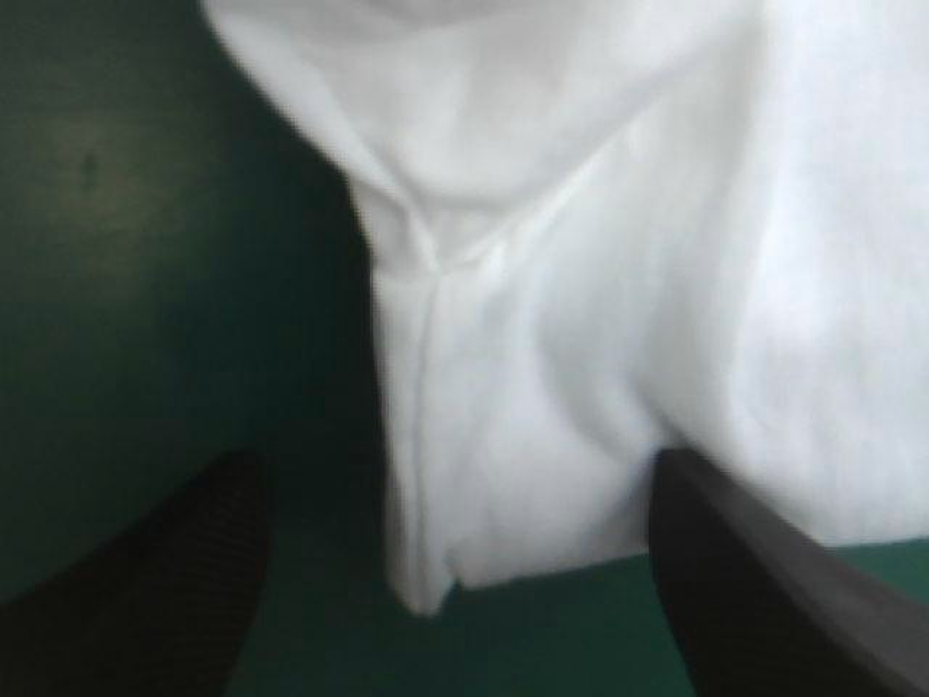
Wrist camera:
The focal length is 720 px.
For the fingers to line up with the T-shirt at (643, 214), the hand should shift 2.6 cm to the right.
